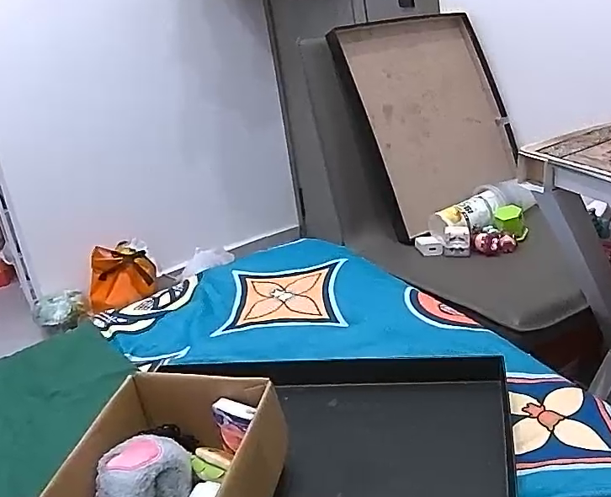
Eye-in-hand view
**Question:** Does the camera see the spot at pixel (281, 155) at a greater distance than the spot at pixel (130, 120)?
**Answer:** Yep

**Question:** Measure how much further back the spot at pixel (55, 162) is relative to the spot at pixel (597, 446).
**Answer:** About 118.3 centimetres

**Question:** Farther one, the spot at pixel (599, 21) or the spot at pixel (482, 481)?
**Answer:** The spot at pixel (599, 21)

**Question:** What's the camera's distance to the spot at pixel (579, 475)?
**Answer:** About 52.0 centimetres

